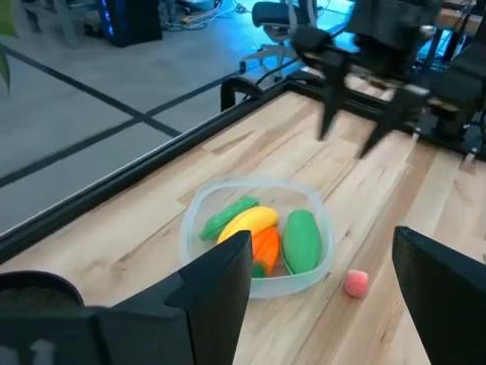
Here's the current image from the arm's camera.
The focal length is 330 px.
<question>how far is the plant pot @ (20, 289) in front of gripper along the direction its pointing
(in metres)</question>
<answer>approximately 0.118 metres</answer>
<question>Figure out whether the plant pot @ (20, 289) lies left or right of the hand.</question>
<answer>left</answer>
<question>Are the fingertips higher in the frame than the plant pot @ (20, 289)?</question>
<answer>yes</answer>
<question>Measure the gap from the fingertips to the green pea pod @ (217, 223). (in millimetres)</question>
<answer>approximately 311 millimetres</answer>
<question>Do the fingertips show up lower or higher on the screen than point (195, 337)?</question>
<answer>higher</answer>
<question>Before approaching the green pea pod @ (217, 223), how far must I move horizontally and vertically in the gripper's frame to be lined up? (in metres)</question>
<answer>left 0.101 metres; down 0.125 metres</answer>
